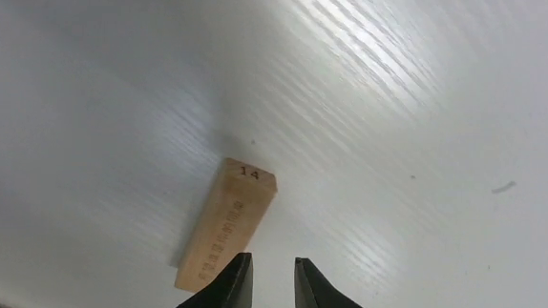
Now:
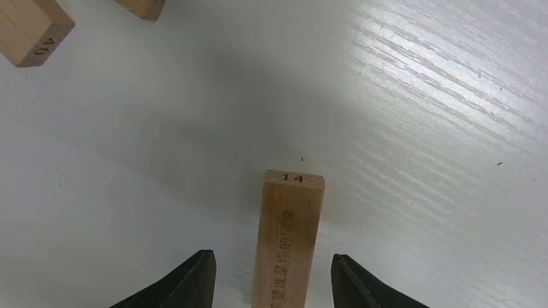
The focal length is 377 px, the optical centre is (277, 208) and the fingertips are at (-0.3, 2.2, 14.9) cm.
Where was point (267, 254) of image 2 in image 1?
[209, 232]
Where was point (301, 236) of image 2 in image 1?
[244, 225]
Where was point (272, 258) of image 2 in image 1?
[212, 237]
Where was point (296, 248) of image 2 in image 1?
[237, 234]
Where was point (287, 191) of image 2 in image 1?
[244, 186]
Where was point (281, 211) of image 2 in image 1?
[233, 200]
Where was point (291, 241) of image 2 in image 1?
[234, 227]
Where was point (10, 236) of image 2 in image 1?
out of view
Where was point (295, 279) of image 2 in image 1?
[228, 257]
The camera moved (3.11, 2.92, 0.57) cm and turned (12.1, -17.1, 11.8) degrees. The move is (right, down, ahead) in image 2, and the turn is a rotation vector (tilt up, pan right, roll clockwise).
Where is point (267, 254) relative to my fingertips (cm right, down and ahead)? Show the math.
Same point in image 1: (209, 232)
Lens distortion: small
Without the rotation = (209, 232) rotated by (-12.1, 17.1, -11.8) degrees = (337, 316)
Shift in x = 337 − 267 = 70 px
Pixels from centre = 337 − 277 = 60 px
Depth = (focal length × move right − pixels from centre × move ahead) / shift = (377 × 3.11 − 60 × 0.57) / 70 = (1172.47 − 34.2) / 70 = 1138.27 / 70 = 16.3 cm
Right of the camera = (x − centre x) × depth / focal length = (267 − 277) × 16.3 / 377 = -0.4 cm
Down from the camera = (y − centre y) × depth / focal length = (254 − 208) × 16.3 / 377 = 2.0 cm
From the fingertips = (right, down, depth) − fingertips = (-0.4, 2.0, 16.3) − (-0.3, 2.2, 14.9) = (-0.1, -0.2, 1.4) cm
Is that point where the fingertips would close? maybe
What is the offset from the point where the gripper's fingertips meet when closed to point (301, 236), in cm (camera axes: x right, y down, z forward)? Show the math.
Same point in image 1: (244, 225)
Lens distortion: small
Without the rotation = (244, 225) rotated by (-12.1, 17.1, -11.8) degrees = (371, 303)
Shift in x = 371 − 301 = 70 px
Pixels from centre = 371 − 277 = 94 px
Depth = (focal length × move right − pixels from centre × move ahead) / shift = (377 × 3.11 − 94 × 0.57) / 70 = (1172.47 − 53.58) / 70 = 1118.89 / 70 = 16.0 cm
Right of the camera = (x − centre x) × depth / focal length = (301 − 277) × 16.0 / 377 = 1.0 cm
Down from the camera = (y − centre y) × depth / focal length = (236 − 208) × 16.0 / 377 = 1.2 cm
From the fingertips = (right, down, depth) − fingertips = (1.0, 1.2, 16.0) − (-0.3, 2.2, 14.9) = (1.3, -1.0, 1.1) cm
Is that point where the fingertips would close? maybe
